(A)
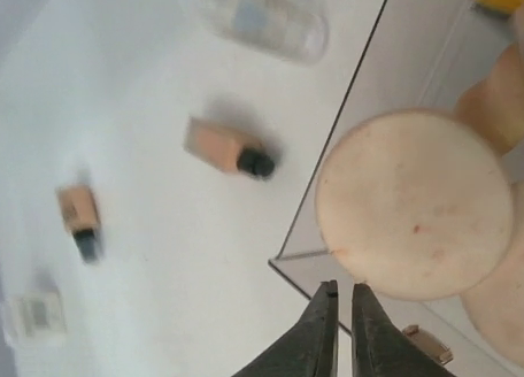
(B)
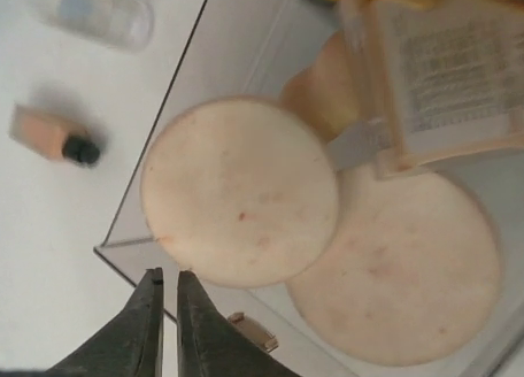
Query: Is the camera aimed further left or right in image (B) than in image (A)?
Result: right
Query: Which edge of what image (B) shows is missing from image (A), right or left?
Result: right
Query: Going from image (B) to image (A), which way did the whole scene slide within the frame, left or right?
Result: right
